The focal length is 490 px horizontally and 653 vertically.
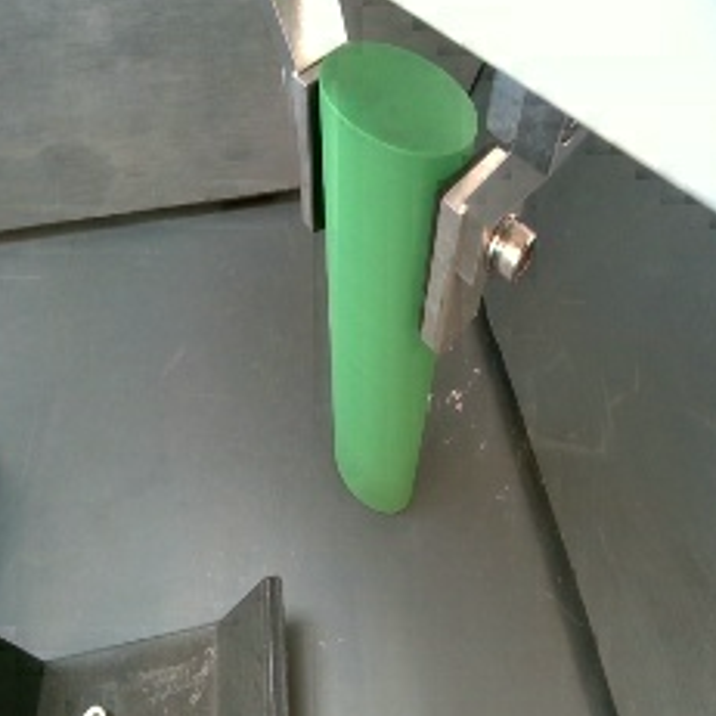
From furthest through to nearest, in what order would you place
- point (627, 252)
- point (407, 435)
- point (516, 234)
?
1. point (627, 252)
2. point (407, 435)
3. point (516, 234)

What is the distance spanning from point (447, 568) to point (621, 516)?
0.07 m

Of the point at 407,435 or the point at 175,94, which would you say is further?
the point at 175,94

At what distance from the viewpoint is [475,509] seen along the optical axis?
228mm

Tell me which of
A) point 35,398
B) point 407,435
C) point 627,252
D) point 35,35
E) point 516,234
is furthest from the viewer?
point 35,35

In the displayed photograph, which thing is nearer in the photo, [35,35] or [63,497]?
[63,497]

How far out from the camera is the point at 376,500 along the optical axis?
22.1 cm

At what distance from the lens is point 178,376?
26.7 cm

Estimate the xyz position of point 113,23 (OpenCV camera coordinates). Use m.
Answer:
(-0.154, -0.158, 0.300)

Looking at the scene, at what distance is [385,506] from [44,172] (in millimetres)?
273

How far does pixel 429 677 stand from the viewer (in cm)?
19.6

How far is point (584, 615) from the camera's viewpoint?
0.672ft

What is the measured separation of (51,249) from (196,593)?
0.695 ft

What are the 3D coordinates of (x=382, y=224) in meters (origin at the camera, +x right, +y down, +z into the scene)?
(0.007, -0.027, 0.134)

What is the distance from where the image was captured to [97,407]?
258 mm

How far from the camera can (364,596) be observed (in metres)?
0.21

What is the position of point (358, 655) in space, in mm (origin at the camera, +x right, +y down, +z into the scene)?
(0, 92, 200)

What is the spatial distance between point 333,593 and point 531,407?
0.11 metres

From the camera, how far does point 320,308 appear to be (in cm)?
28.7

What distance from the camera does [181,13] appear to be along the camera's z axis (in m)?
0.30

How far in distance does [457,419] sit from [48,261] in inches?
10.57

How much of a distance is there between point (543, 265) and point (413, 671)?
0.523 feet
